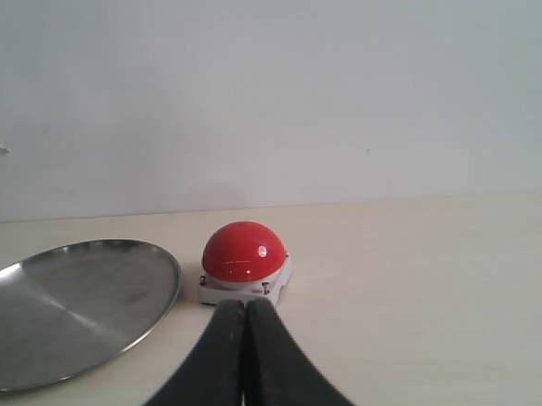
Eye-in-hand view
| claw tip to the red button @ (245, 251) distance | 34.5 cm |
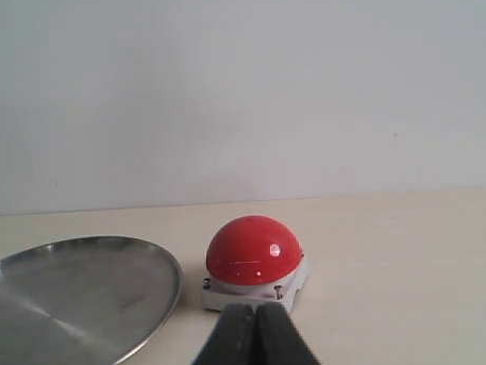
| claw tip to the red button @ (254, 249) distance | 34.5 cm |
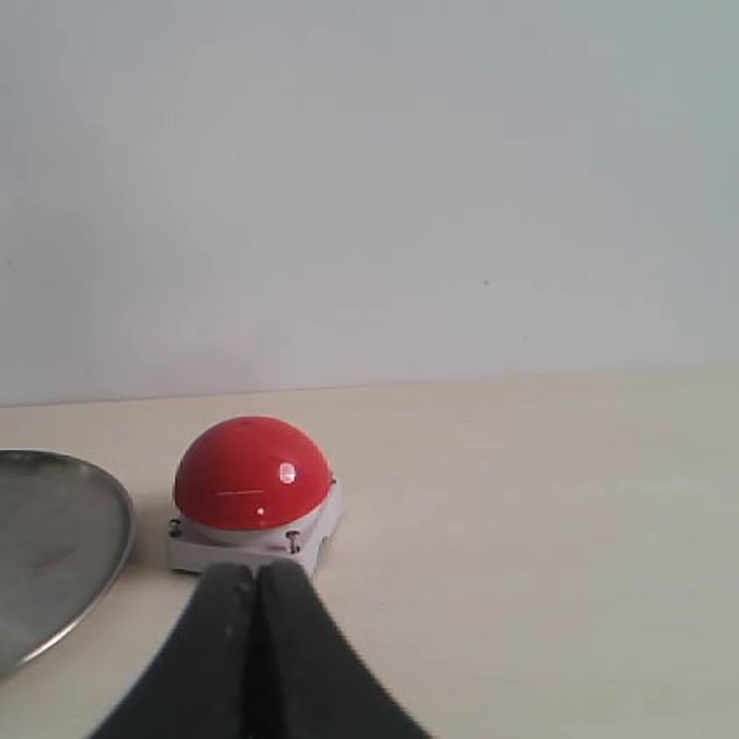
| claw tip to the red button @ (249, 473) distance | 34.6 cm |
